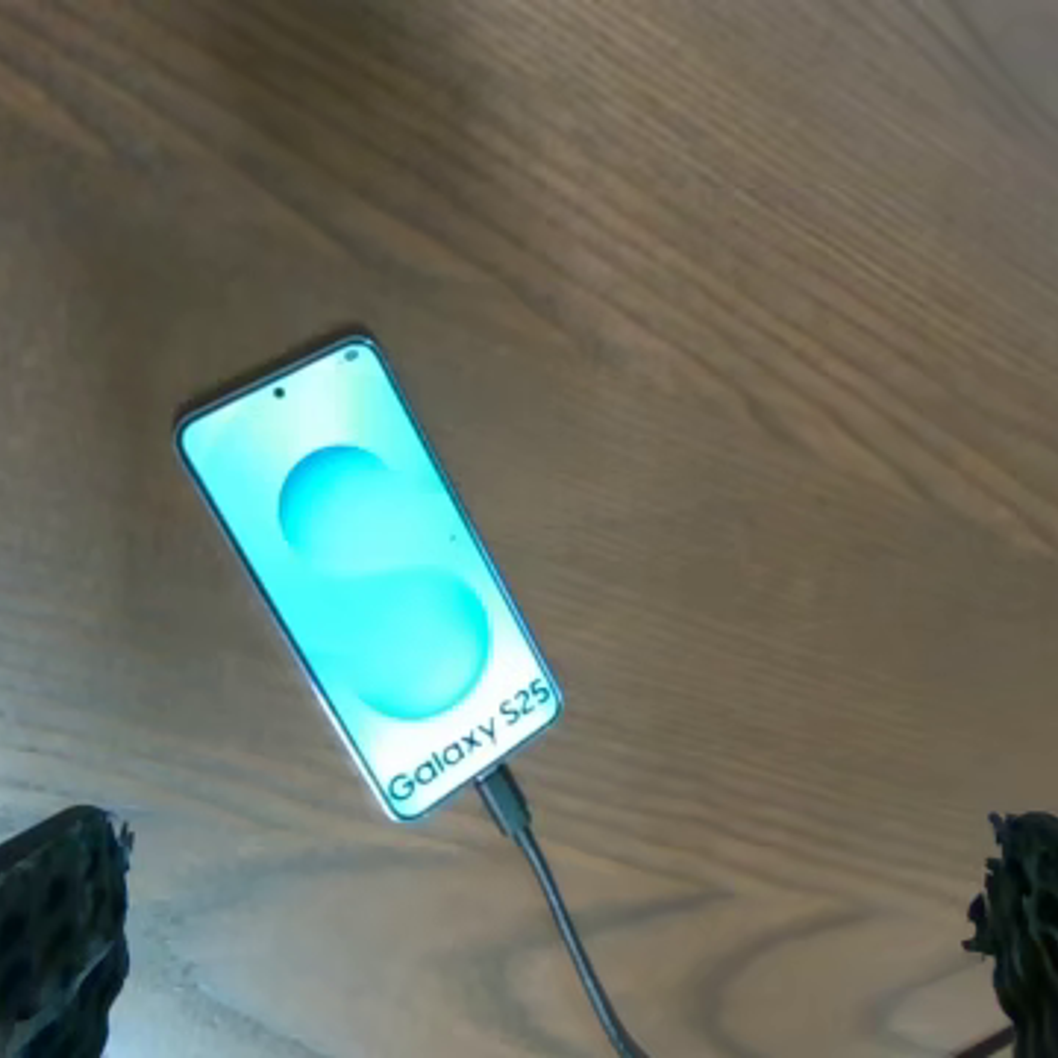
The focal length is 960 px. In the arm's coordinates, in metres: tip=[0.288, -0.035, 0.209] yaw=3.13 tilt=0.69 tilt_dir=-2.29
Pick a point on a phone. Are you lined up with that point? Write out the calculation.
Phone: at (307, 456)
Going straight down, the gripper lands at: (205, 670)
Error right in the image ≈ 0.026 m
Error up in the image ≈ 0.065 m
Image right, in the arm's axes = (cos(yaw), sin(yaw)) = (cos(3.13), sin(3.13)) = (-1.000, 0.012)
Image up, in the arm's axes = (-sin(yaw), cos(yaw)) = (-0.012, -1.000)
Move = error right * image right + error up * image up = 0.026 * (-1.000, 0.012) + 0.065 * (-0.012, -1.000) = (-0.027, -0.065) m
Target = tip + move = (0.288, -0.035) + (-0.027, -0.065) = (0.261, -0.100) m
Length of the move = sqrt((-0.027)^2 + (-0.065)^2) = 0.070 m
Lined up (within 0.02 m)? 0.070 >= 0.02, so no
